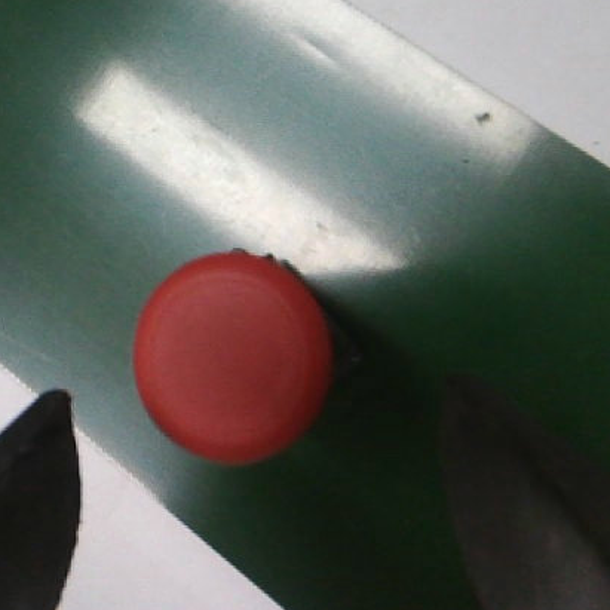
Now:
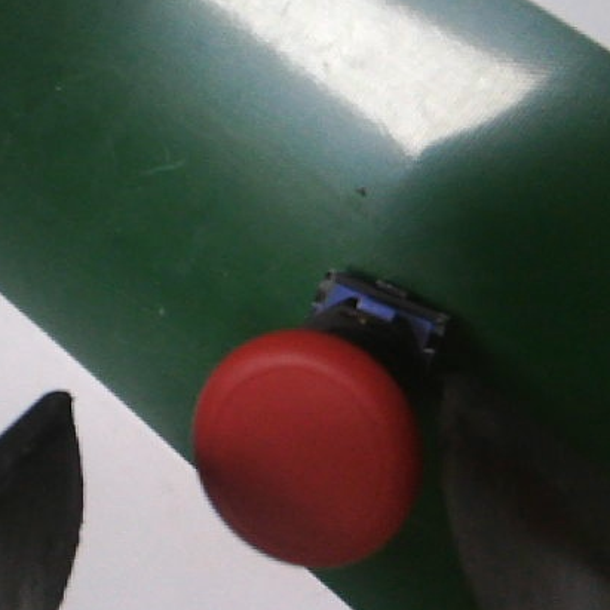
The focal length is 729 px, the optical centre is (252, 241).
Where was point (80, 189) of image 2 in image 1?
hidden
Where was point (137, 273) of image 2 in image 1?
[311, 472]
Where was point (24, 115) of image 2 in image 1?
hidden
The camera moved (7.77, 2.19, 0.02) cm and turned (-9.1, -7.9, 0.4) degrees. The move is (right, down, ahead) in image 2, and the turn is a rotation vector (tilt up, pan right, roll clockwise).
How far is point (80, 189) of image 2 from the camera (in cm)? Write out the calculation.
Match in image 1: hidden, so can't triangulate
Depth by eye ≈ 20.9 cm
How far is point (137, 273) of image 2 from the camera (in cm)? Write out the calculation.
Match in image 1: (311, 472)
Lens distortion: small
With the camera's turn undone = (311, 472) rotated by (9.1, 7.9, -0.4) degrees = (411, 352)
Disparity in x = 411 - 137 = 274 px
Pixels from centre = 411 - 252 = 159 px
Depth = (focal length · move right - pixels from centre · move ahead) / disparity = (729 · 7.77 - 159 · 0.02) / 274 = (5664.33 - 3.18) / 274 = 5661.15 / 274 = 20.7 cm
